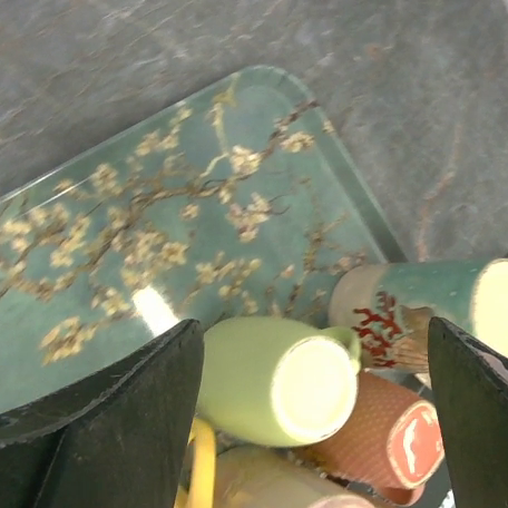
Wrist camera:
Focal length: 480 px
- If I exchange the positions of the teal coral-print mug at <477, 292> and the green mug at <277, 396>, which way does the green mug at <277, 396> travel in this photo, left or right?
- Right
- To set a sponge in the same half of the image as the teal coral-print mug at <477, 292>, should the robot put it in the right or left half?
- Right
